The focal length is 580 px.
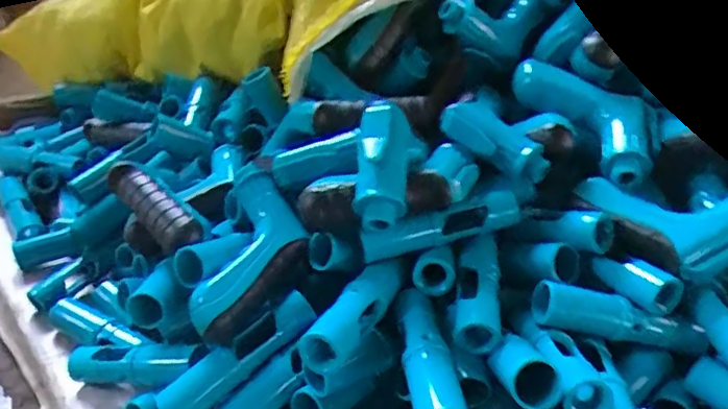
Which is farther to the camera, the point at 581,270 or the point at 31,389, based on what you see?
the point at 31,389

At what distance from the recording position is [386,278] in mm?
409

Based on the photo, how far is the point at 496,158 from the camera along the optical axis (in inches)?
17.16

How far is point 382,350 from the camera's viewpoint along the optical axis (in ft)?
1.313

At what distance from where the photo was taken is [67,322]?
0.518 metres

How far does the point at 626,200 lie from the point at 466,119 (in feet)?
0.426

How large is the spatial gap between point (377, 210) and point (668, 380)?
0.239 m

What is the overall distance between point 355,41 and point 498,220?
0.218 meters

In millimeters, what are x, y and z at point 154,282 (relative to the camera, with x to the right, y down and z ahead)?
(-159, 59, 441)

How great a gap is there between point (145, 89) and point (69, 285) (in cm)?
32.9

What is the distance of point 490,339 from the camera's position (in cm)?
37.2

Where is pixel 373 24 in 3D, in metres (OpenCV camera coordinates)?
(0.009, -0.163, 0.523)

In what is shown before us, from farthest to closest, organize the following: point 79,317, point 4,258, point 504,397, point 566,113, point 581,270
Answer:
point 4,258 → point 79,317 → point 566,113 → point 581,270 → point 504,397

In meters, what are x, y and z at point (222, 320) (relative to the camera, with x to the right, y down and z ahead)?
(-0.097, 0.080, 0.397)

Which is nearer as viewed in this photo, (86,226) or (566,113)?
(566,113)

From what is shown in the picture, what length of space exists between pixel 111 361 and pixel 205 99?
1.087 ft

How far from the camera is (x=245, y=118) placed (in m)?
0.603

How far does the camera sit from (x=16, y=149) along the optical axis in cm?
76.5

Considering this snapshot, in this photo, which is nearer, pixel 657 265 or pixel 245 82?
pixel 657 265

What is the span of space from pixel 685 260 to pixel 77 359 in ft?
1.505

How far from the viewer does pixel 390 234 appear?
0.403m

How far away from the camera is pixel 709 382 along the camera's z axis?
14.74 inches

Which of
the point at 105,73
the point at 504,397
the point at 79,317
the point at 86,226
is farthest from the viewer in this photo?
the point at 105,73
